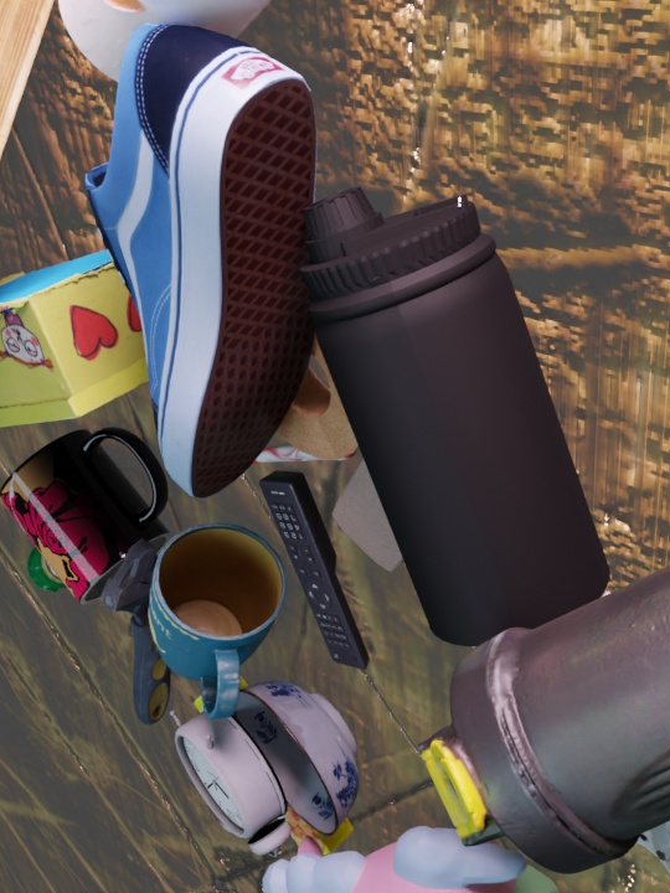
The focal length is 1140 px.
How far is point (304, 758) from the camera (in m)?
0.751
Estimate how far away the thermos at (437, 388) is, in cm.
49.8
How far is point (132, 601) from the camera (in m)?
0.864
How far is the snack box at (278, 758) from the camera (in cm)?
85.5
